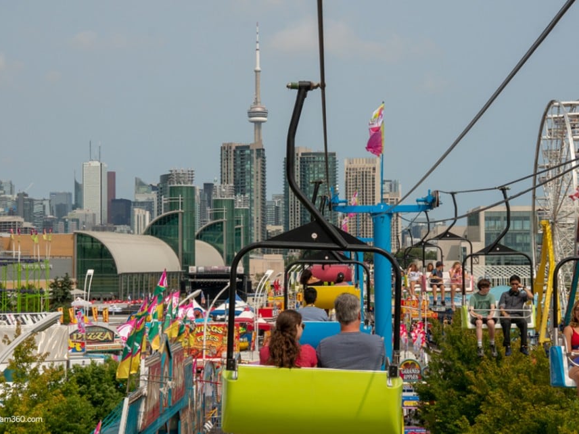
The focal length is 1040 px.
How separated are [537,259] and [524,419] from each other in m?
29.6

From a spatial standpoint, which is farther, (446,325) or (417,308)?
(417,308)

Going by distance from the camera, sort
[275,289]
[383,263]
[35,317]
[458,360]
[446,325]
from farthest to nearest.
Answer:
[275,289] > [35,317] > [446,325] > [458,360] > [383,263]

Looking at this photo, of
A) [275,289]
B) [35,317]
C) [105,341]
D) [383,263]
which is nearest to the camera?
[383,263]

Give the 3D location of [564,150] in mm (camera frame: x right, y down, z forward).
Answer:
(9900, -2399, 37538)

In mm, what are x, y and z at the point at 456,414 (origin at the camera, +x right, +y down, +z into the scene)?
(3541, 4185, 22049)

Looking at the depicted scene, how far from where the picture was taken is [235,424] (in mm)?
6758

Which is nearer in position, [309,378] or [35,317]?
[309,378]

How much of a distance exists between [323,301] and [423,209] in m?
2.68

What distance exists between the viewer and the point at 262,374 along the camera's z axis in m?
6.58

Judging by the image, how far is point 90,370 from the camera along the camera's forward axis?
28.0m

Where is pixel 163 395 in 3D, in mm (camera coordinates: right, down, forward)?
(-2451, 3476, 20248)

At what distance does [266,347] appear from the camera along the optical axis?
6.92 meters

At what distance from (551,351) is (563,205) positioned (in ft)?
93.9

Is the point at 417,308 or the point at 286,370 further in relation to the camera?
the point at 417,308

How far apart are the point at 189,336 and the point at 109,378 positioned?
2.45 m

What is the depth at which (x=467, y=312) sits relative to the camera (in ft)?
47.0

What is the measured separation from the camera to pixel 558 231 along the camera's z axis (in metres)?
37.3

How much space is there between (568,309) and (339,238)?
689 cm

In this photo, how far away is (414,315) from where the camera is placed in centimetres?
4841

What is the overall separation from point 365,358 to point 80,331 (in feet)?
125

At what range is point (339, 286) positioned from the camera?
15774 millimetres

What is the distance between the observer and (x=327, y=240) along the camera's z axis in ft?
21.7
